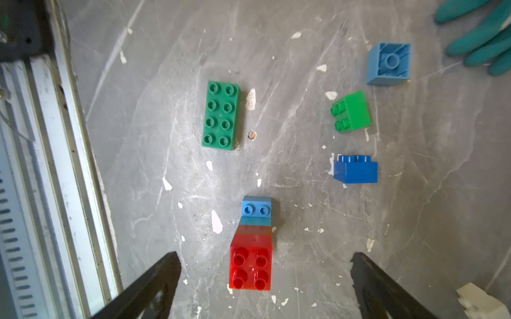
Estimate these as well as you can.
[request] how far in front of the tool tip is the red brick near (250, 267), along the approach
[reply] That'd be 2.3 cm.
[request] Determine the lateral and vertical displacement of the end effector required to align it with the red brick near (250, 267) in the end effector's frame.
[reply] Move 0.9 cm to the left and 3.8 cm down.
